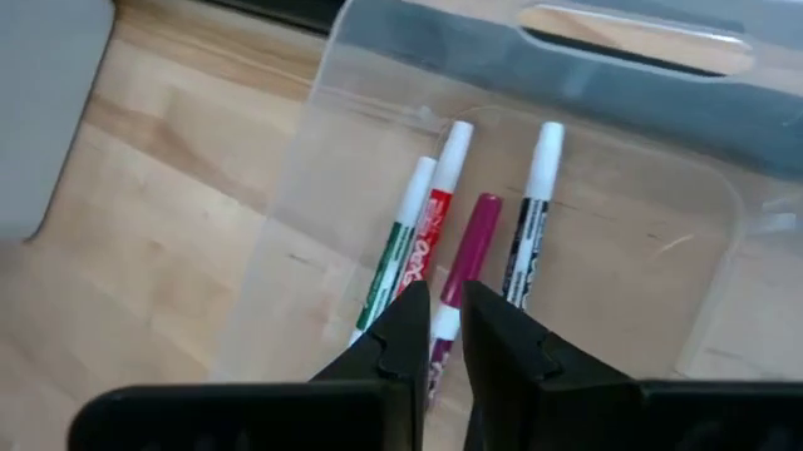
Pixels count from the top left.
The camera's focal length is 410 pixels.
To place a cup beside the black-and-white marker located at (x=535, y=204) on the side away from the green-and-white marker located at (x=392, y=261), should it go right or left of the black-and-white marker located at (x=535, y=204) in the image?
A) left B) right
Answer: B
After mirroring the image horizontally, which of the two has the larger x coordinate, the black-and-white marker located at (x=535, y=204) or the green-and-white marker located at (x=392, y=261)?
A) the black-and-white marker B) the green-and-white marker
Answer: B
